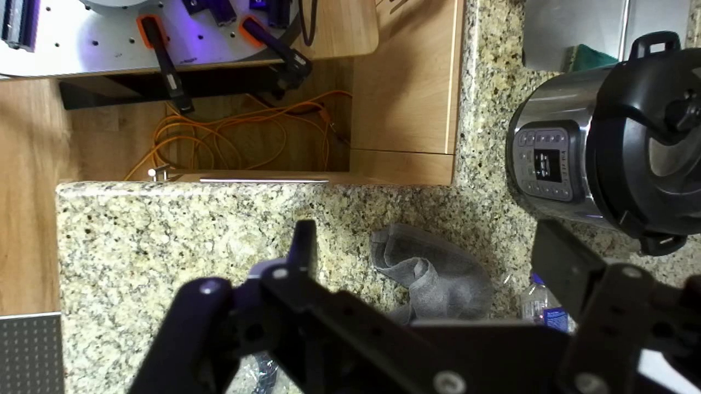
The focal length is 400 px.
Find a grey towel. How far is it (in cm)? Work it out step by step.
Pixel: (457, 279)
Edge pixels: (379, 272), (486, 271)
Size in pixels = sqrt((486 - 379)^2 + (272 - 271)^2) = 107 px
True size ≈ 17.4 cm
Distance = focal length * true size / size in pixels = 400 * 17.4 / 107 = 65.0 cm
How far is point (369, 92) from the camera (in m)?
1.169
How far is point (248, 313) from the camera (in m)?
0.110
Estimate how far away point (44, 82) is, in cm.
116.0
